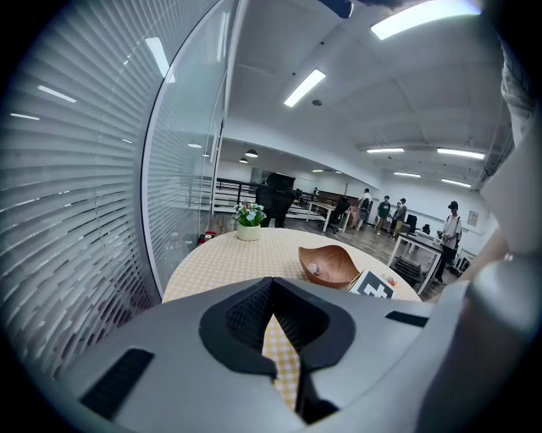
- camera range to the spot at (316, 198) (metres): 4.854
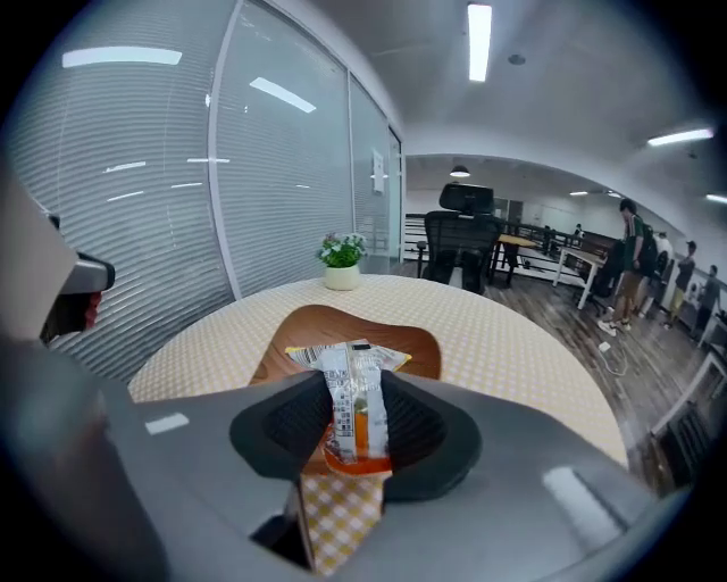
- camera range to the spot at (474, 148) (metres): 2.147
